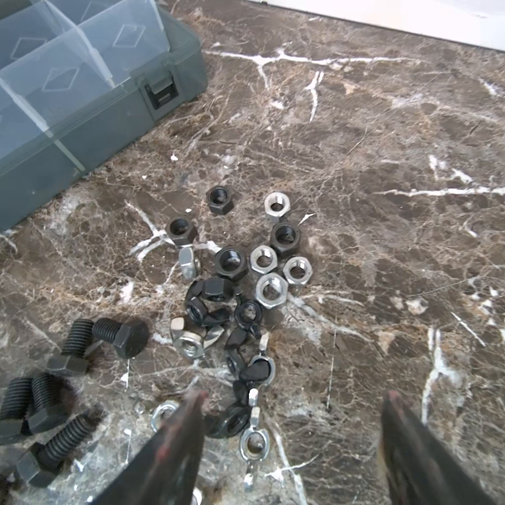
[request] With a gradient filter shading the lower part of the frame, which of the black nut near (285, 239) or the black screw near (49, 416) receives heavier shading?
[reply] the black screw
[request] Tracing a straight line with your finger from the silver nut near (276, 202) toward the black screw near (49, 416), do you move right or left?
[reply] left
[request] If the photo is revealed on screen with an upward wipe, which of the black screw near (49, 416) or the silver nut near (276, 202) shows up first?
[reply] the black screw
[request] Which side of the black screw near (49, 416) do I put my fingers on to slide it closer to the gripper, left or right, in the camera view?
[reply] left
